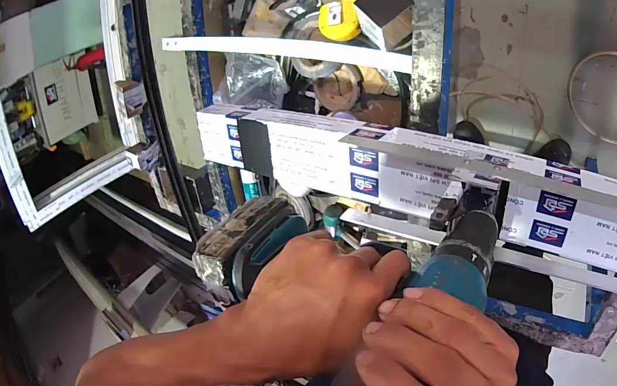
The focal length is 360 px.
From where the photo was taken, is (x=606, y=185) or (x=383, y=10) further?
(x=383, y=10)

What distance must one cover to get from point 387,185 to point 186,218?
2.127 ft

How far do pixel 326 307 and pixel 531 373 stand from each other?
42.7 centimetres

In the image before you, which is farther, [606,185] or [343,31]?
[343,31]

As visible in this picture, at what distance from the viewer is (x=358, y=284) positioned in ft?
0.733

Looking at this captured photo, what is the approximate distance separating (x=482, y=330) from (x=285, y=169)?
0.426 meters

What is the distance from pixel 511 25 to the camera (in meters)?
0.901

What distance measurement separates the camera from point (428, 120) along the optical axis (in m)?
0.441

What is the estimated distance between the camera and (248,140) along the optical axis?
0.587m

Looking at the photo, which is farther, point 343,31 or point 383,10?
point 343,31

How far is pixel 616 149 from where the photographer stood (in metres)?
0.825

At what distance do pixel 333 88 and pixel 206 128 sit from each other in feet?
0.784

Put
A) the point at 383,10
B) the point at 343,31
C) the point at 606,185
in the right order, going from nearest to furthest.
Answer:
the point at 606,185 < the point at 383,10 < the point at 343,31

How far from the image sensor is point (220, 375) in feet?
0.766

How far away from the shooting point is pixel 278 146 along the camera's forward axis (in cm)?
55.5

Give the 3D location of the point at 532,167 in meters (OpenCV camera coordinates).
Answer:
(0.246, -0.033, 0.345)

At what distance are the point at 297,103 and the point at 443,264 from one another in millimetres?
510

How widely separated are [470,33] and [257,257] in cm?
104.3

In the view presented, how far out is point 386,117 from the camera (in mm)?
549

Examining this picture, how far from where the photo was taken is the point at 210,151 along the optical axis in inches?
26.02

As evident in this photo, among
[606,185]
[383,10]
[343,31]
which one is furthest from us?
[343,31]

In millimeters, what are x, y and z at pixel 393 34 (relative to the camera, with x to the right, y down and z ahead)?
(108, -227, 468)

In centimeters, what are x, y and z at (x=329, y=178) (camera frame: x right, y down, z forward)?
(3.0, -2.1, 51.8)
